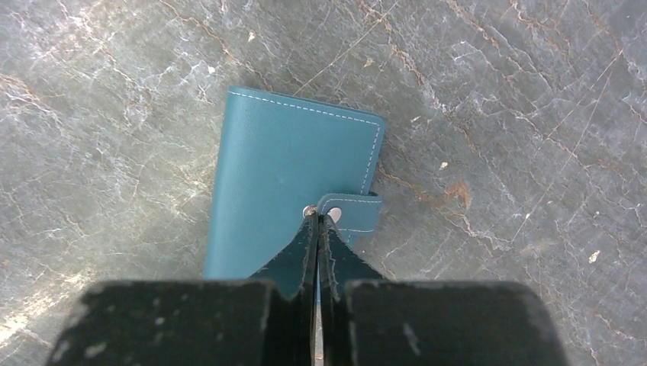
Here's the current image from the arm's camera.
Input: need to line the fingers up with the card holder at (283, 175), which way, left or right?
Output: Left
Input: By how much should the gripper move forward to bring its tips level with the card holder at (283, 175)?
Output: 0.020 meters
